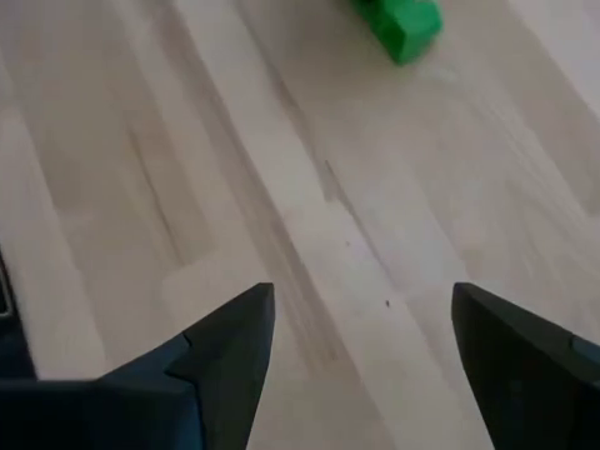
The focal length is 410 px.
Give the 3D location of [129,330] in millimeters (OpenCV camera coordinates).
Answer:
(-112, 70, 272)

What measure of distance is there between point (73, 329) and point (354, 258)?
0.193 metres

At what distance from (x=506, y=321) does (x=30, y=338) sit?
0.993ft

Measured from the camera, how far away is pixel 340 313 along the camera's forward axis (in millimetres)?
262

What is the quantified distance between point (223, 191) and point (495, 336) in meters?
0.235

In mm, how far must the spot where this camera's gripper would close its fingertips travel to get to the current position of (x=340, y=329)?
159

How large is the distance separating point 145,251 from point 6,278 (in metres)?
0.096

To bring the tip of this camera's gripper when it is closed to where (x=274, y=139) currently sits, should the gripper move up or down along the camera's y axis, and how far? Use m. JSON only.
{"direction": "up", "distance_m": 0.081}

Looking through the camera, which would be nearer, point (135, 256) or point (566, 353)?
point (566, 353)

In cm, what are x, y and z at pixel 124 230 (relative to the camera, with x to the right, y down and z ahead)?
(-12.2, 0.4, 29.0)

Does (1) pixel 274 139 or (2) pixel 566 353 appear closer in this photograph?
(2) pixel 566 353

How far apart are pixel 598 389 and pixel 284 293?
22.3cm

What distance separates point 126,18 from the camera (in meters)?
0.335

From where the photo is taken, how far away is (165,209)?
0.291 m

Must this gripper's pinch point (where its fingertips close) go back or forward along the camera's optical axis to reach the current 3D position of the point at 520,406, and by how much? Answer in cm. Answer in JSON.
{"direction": "back", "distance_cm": 3.7}

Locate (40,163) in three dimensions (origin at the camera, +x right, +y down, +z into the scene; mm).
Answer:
(-192, -46, 309)

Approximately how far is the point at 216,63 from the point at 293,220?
0.463ft

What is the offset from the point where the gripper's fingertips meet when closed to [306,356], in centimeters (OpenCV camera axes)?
(-1.2, 6.5, 14.9)

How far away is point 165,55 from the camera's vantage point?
323mm

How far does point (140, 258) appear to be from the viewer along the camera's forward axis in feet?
0.931

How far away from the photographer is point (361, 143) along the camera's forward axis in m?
0.289

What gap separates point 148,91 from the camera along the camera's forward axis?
0.316 meters

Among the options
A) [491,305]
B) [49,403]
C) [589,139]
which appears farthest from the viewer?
[589,139]

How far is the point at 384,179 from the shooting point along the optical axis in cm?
28.1

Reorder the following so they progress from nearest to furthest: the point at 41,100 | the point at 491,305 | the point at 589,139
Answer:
the point at 491,305, the point at 589,139, the point at 41,100

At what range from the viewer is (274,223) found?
281 millimetres

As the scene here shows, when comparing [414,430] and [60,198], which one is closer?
[414,430]
